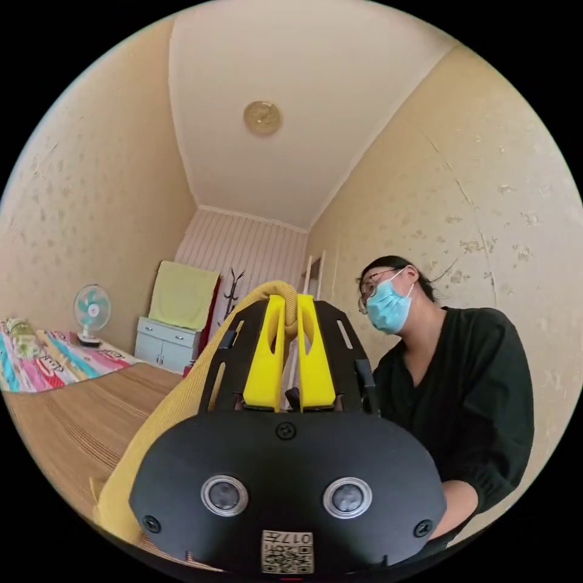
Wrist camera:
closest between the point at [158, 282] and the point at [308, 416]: the point at [308, 416]
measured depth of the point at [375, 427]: 4.5 centimetres
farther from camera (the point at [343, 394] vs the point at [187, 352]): the point at [187, 352]
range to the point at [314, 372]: 7.2 centimetres
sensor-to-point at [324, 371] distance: 7.2 centimetres
